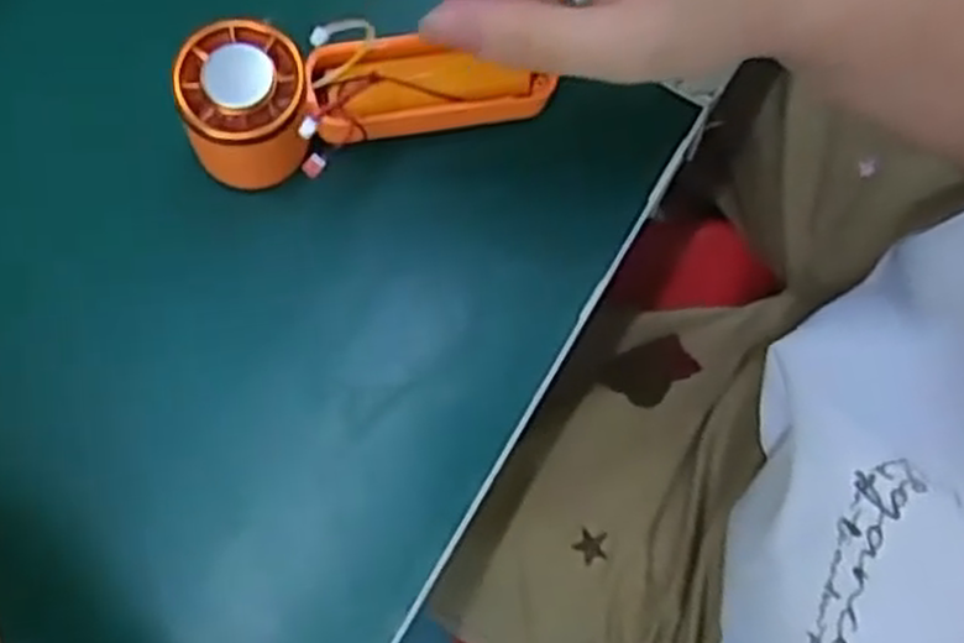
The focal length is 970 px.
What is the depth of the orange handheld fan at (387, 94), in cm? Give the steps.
Edges: (172, 94), (553, 94)
True span ~ 13.5 cm
Span in pixels = 553 - 172 = 381 px
Distance = focal length * true span / span in pixels = 970 * 13.5 / 381 = 34.4 cm
